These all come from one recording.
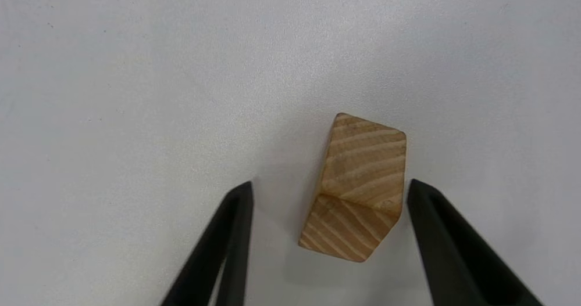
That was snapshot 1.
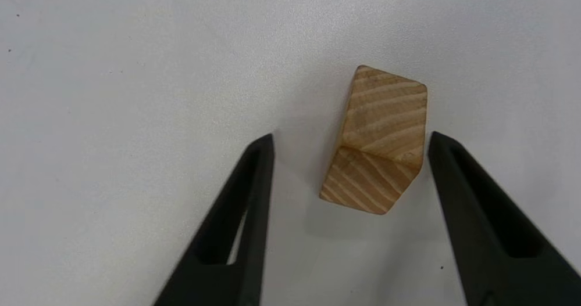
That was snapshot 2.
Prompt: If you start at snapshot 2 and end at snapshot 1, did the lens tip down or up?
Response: Up

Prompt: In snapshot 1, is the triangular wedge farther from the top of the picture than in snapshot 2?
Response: Yes

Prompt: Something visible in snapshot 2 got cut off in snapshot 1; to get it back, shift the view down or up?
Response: Down

